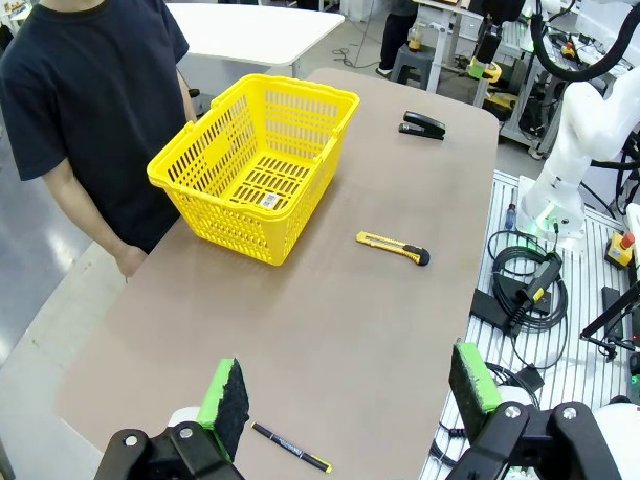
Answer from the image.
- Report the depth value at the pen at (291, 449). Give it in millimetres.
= 484
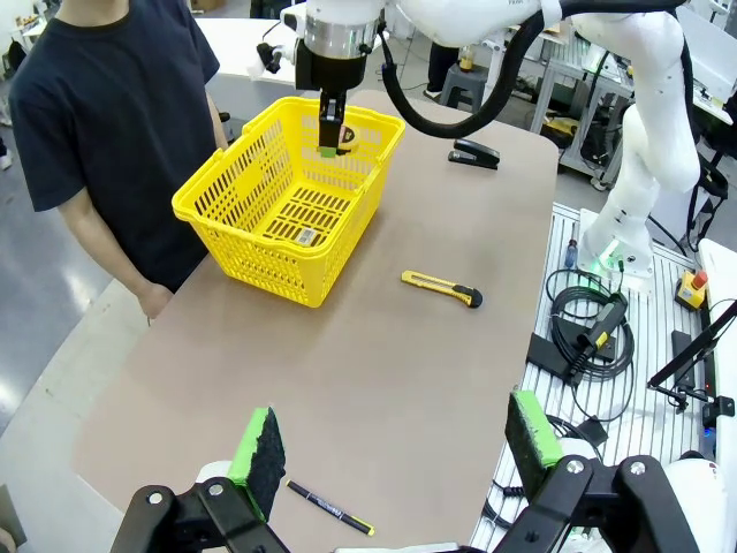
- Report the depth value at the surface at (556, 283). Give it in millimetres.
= 914
